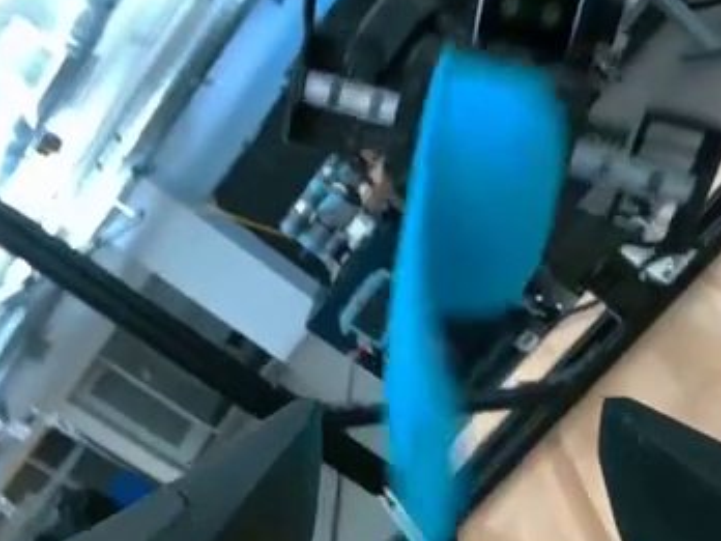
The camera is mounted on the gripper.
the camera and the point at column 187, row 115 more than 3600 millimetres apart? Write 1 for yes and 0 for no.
1
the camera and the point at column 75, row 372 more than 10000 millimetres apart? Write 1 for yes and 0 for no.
0
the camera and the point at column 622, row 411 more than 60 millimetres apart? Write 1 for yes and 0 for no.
1
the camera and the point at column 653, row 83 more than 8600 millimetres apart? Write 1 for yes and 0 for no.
0
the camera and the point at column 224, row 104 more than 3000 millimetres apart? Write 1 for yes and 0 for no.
1
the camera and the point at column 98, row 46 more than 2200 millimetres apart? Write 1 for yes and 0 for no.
1
